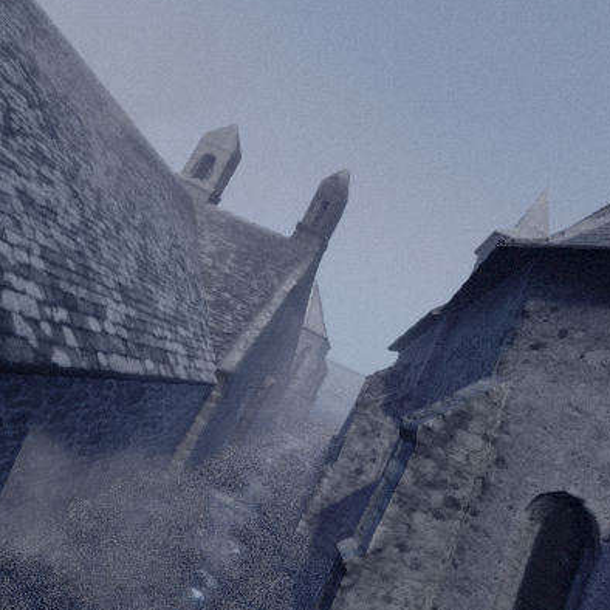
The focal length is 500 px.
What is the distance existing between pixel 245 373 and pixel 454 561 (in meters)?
11.0

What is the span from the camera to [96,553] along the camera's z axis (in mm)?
8364

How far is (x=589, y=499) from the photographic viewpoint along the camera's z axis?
18.8 ft

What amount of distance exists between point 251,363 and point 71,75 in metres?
9.63

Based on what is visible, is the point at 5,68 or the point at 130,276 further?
the point at 130,276

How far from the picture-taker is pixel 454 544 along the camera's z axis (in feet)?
22.6

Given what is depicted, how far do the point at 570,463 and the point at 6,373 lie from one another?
695cm

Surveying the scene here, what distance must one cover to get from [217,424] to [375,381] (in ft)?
18.0

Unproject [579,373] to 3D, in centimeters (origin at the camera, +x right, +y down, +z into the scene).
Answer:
(378, 95, 641)

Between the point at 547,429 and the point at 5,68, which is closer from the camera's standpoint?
the point at 547,429

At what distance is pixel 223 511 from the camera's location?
44.5 ft

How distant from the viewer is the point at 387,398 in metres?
13.4

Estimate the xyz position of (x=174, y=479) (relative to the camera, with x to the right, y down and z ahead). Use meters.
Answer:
(-3.15, 4.31, 13.27)

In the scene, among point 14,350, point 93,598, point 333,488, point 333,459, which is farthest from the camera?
point 333,459

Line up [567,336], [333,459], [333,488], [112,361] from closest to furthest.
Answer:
[567,336] < [112,361] < [333,488] < [333,459]

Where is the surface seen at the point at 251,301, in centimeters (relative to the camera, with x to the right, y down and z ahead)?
(-178, -19, 1810)

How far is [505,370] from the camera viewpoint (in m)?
7.36

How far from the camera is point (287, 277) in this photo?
64.5ft

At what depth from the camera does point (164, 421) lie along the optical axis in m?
12.5

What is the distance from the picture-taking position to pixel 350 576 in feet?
21.4

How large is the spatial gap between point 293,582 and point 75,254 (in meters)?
7.27

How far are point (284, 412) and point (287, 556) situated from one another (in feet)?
107

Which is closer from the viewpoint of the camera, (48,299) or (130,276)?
(48,299)
